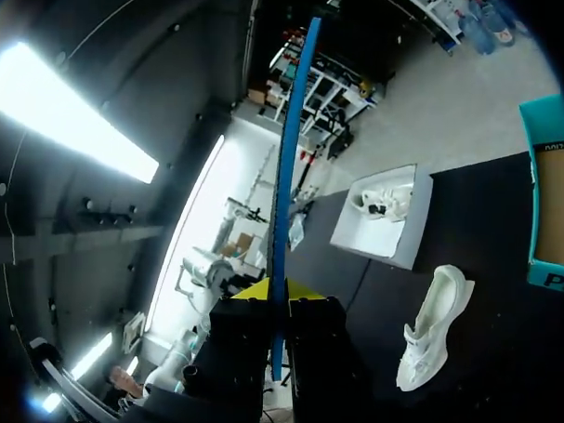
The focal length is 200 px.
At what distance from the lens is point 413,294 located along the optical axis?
0.407 m

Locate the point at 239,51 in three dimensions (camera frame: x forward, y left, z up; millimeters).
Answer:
(2946, 857, 3234)

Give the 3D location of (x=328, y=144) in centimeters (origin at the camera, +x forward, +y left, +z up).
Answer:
(444.5, -111.5, 160.1)

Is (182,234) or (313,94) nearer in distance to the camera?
(313,94)

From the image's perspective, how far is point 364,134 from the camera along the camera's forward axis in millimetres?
2855

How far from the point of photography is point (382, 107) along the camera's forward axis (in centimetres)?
253.7

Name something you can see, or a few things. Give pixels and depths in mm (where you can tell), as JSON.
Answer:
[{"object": "insole", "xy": [292, 157]}, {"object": "sneaker", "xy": [431, 329]}, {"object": "white shoebox", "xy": [385, 213], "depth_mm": 617}]

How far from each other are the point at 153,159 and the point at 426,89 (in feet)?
11.074

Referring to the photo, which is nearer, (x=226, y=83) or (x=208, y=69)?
(x=208, y=69)

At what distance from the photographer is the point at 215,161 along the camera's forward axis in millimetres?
4677

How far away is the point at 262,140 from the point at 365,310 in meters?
4.884

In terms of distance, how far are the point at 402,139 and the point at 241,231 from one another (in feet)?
12.118

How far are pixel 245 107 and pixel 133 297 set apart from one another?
20.459ft

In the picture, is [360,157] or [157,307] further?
[157,307]

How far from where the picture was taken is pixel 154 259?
4276 mm

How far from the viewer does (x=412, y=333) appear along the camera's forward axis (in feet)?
0.789

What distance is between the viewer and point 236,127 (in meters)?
4.772

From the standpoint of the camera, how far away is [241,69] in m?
3.525
